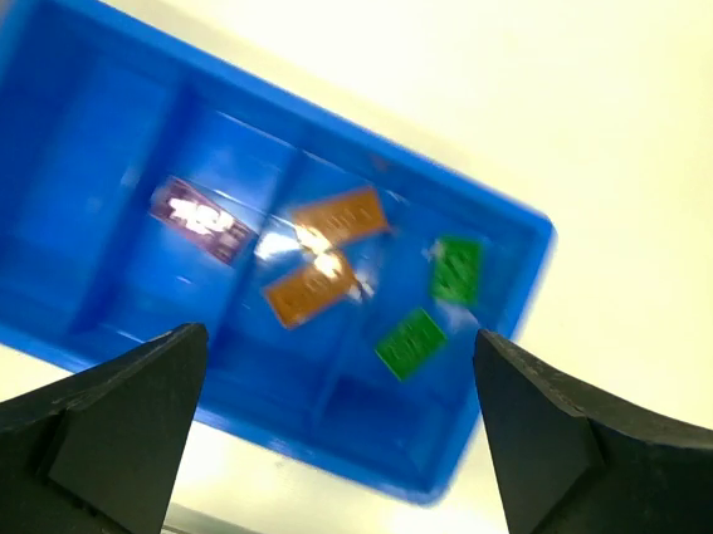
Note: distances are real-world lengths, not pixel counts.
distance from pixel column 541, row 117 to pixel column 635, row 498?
38.7 cm
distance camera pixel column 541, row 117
39.9 cm
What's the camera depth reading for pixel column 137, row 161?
30.9 cm
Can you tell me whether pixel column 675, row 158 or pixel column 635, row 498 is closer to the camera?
pixel column 635, row 498
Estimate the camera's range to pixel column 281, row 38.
37.6 cm
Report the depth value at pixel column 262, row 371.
36.5 cm
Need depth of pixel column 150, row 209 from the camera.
35.6 cm
